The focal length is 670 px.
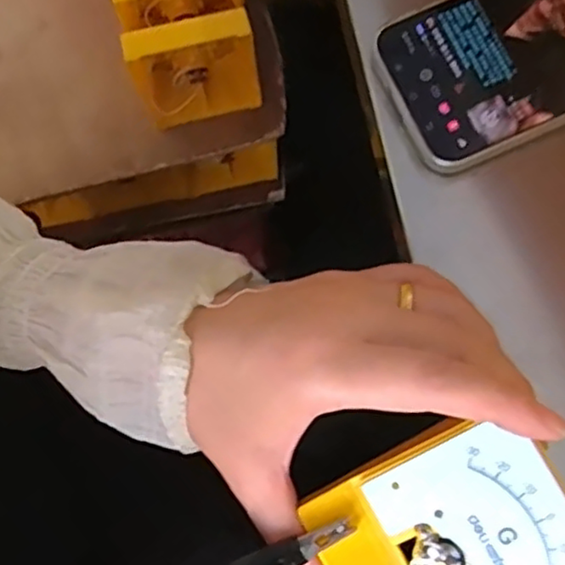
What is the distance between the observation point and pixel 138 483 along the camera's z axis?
0.45 m

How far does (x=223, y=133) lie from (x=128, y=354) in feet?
0.97

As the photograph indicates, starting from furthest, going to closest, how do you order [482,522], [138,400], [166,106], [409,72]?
[166,106], [409,72], [138,400], [482,522]

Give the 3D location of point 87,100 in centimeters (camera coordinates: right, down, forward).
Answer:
(-14.6, -13.6, 52.0)

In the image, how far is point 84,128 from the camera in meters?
0.52

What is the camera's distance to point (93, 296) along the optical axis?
26.3cm

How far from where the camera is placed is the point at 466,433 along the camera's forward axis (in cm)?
22.5

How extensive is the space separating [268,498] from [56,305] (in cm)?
11.2

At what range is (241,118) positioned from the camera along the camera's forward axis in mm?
517

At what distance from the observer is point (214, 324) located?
0.25 m

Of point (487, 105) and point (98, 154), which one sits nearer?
point (487, 105)

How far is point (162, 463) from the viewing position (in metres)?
0.46

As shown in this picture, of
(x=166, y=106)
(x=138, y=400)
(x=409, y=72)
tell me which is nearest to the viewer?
(x=138, y=400)

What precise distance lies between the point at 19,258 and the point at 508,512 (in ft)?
0.71

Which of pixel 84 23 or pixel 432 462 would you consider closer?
pixel 432 462

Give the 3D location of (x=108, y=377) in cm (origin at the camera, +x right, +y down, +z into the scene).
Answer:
(-6.7, 3.7, 26.1)

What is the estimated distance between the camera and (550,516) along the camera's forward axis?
21.5 cm

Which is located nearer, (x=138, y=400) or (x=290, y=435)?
(x=290, y=435)

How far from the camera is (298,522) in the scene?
24.1 centimetres

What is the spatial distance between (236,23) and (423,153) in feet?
0.65

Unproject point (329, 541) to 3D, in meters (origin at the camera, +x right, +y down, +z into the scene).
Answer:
(0.017, 0.093, 0.235)

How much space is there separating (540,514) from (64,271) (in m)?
0.20

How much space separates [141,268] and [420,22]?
0.545ft
